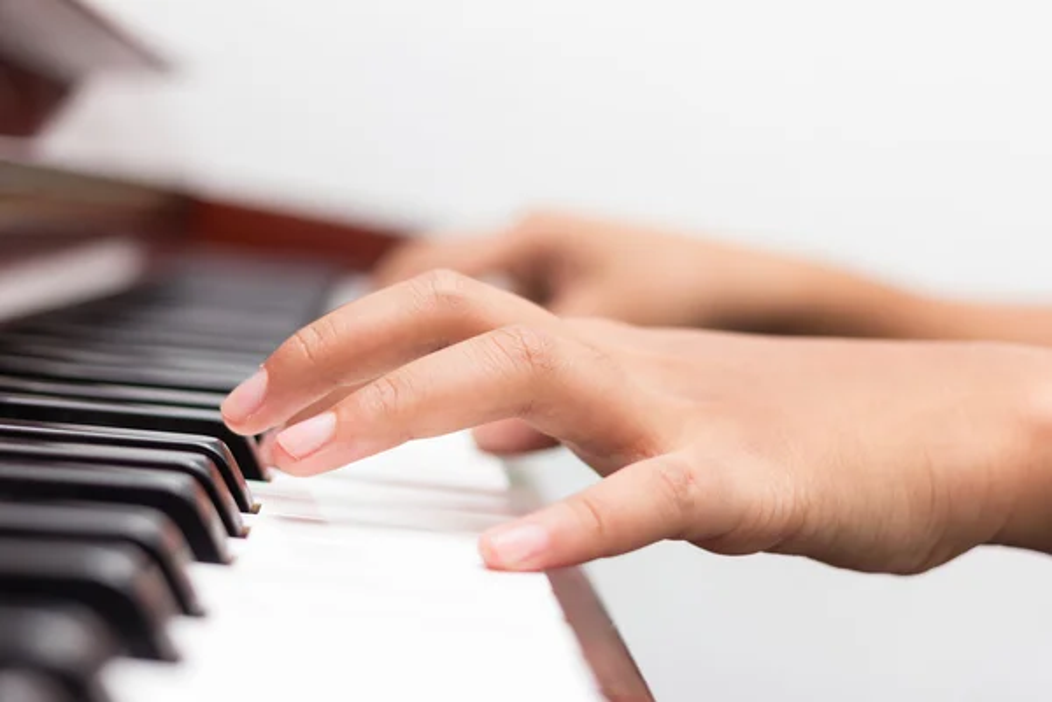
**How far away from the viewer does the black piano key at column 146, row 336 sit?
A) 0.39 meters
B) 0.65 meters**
B)

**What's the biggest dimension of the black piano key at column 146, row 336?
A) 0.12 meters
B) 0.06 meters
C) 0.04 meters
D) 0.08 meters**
D)

